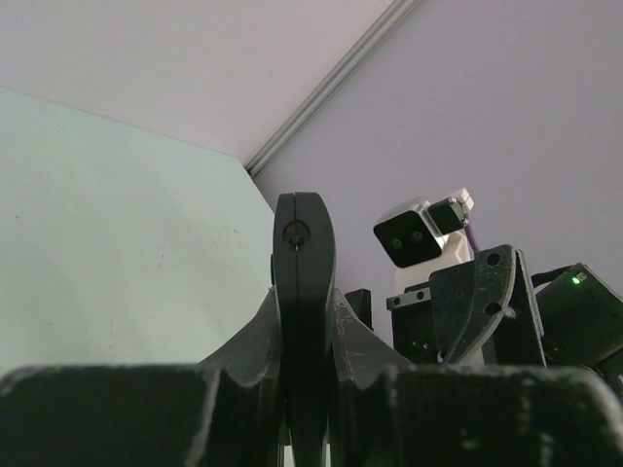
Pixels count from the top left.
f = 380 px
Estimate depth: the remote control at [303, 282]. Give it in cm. 8.6 cm
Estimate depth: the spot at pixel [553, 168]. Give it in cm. 64.5 cm
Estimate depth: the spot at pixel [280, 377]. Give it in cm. 8.6 cm
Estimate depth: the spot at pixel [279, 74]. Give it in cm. 77.2 cm
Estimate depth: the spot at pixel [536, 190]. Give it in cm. 65.8 cm
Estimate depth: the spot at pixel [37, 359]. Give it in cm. 32.4 cm
